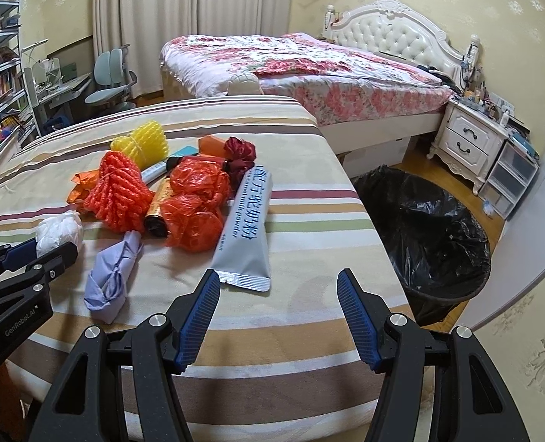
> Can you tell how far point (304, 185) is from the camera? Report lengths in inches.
9.3 inches
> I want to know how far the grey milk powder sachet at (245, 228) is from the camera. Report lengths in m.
0.164 meters
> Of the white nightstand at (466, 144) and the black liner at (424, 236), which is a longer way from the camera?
the white nightstand
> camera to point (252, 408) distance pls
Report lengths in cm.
10.1 centimeters
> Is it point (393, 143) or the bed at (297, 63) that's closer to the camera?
the bed at (297, 63)
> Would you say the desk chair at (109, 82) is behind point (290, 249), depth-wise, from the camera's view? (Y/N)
Y
